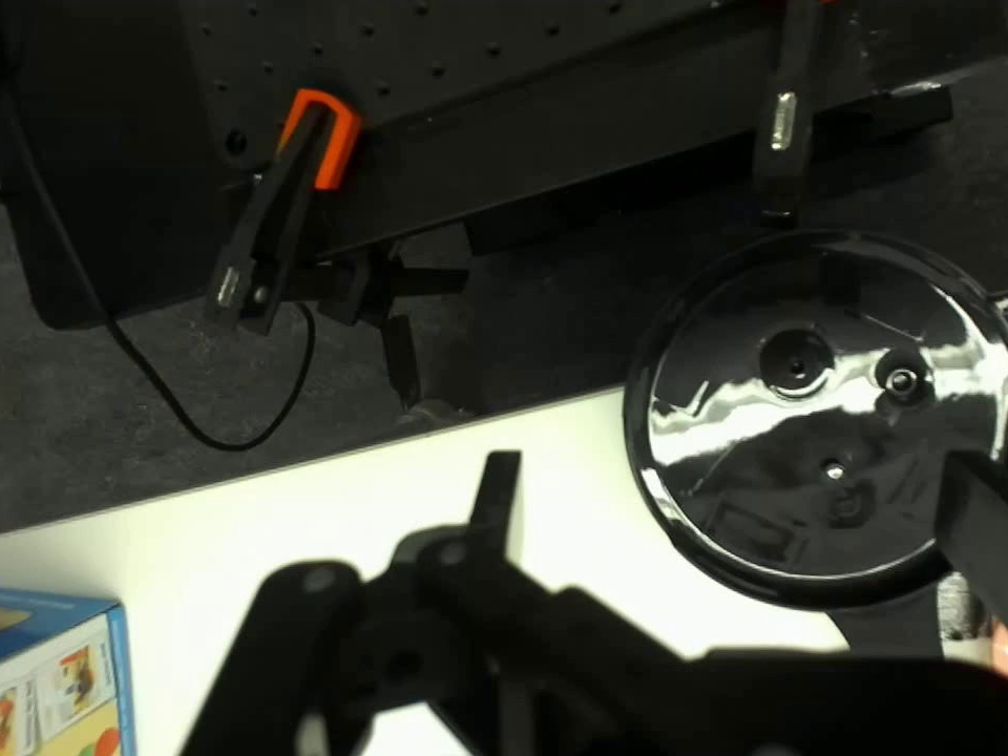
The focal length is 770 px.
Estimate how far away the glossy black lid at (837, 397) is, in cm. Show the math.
Real size ≈ 11.8 cm
Edge pixels: (702, 567), (946, 263)
Size in the image = sqrt((946 - 702)^2 + (567 - 263)^2) = 390 px
Depth = focal length * real size / size in the image = 770 * 11.8 / 390 = 23.3 cm
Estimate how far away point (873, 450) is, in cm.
24.2
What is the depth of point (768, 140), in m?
0.253
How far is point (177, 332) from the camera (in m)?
1.287
